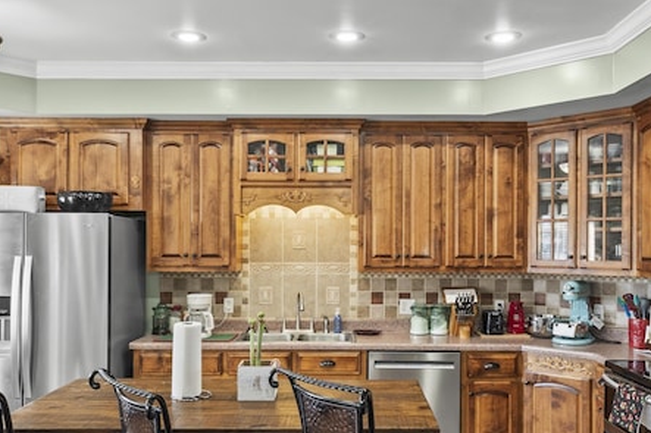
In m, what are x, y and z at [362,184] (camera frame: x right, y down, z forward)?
(0.26, -0.23, 4.92)

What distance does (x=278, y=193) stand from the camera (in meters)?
4.91

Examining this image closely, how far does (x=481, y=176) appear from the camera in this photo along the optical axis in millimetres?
4914

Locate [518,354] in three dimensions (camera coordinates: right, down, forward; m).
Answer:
(1.28, 0.91, 4.55)

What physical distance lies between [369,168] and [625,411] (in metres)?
2.34

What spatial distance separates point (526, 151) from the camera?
16.1 ft

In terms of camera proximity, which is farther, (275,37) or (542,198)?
(542,198)

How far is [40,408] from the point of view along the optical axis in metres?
2.66

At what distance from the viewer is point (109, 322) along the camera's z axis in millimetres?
4414

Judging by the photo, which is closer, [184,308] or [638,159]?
[638,159]

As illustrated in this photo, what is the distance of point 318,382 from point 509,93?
116 inches

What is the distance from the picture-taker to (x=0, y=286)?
436 centimetres

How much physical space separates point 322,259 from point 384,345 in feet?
3.20

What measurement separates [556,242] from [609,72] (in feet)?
3.99

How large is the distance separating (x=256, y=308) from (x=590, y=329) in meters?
2.41

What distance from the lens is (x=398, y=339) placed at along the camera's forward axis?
4781 millimetres

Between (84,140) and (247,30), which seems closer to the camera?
(247,30)

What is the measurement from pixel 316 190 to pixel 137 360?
167 cm

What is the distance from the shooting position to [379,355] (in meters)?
4.57

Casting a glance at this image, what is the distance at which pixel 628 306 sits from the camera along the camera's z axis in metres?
4.56

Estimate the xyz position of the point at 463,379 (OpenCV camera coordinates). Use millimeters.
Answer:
(911, 1076, 4530)
